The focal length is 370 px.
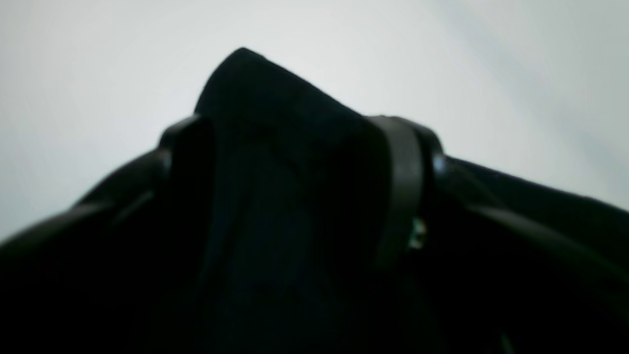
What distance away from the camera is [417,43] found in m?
0.170

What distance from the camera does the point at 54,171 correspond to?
0.120m

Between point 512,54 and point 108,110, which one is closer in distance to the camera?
point 108,110

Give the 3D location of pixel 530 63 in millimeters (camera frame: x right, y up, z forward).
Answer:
(102, 54, 179)

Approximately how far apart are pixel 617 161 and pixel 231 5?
0.183 meters

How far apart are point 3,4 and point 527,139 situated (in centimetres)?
22.4

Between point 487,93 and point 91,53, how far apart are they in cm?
16.7

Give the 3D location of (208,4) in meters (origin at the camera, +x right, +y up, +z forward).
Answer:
(-0.046, 0.075, 0.153)

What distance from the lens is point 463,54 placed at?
17.3cm

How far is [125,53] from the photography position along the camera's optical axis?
0.453 feet

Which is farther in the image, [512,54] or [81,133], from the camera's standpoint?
[512,54]

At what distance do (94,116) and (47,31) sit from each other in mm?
43

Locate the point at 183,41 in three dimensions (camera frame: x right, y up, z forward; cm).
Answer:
(-5.4, 5.5, 14.5)

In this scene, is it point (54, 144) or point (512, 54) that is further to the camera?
point (512, 54)

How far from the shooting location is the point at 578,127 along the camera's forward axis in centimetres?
17.2

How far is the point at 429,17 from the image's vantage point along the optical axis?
0.578 feet

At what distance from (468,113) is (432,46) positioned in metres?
0.036

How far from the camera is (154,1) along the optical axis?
14.8 centimetres

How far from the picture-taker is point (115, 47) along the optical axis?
0.452 ft

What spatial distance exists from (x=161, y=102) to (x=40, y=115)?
0.042 metres

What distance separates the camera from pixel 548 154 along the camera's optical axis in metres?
0.164
